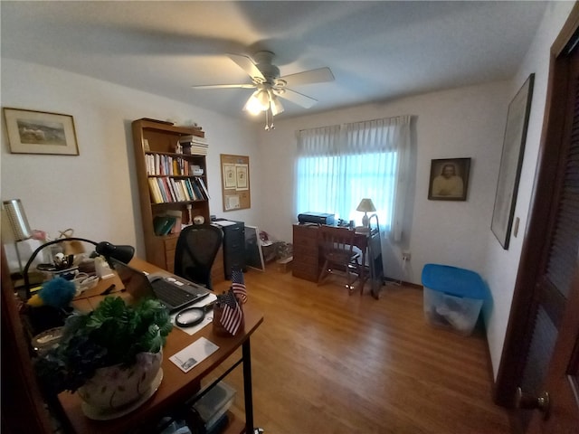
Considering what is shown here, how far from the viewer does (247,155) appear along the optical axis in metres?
3.81

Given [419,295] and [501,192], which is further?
[419,295]

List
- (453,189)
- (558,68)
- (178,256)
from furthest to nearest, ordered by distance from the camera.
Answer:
(453,189) → (178,256) → (558,68)

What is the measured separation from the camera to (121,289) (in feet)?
4.48

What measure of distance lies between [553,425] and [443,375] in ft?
4.48

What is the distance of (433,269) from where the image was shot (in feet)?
7.86

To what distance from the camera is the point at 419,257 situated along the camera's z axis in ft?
9.33

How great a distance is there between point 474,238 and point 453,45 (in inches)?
75.2

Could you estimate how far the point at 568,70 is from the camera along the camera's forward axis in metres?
1.02

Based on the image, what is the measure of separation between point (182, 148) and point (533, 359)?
3.45m

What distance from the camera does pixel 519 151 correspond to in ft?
5.06

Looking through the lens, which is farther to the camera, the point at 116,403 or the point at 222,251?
the point at 222,251

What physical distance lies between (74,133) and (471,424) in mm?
3701

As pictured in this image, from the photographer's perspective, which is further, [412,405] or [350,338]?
[350,338]

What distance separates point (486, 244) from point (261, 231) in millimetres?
3190

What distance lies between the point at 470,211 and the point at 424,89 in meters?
1.42

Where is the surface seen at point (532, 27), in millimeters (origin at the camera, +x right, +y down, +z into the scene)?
(1532, -1195, 1416)

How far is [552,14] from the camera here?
1.19 m

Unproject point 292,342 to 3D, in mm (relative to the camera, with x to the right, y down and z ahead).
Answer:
(28, 1094, 1960)

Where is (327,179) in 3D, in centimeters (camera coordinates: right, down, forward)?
(56, -56, 333)

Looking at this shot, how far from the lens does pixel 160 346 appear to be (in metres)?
0.63

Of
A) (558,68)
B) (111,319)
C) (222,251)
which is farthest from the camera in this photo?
(222,251)

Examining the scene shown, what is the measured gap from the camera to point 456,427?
1.29m
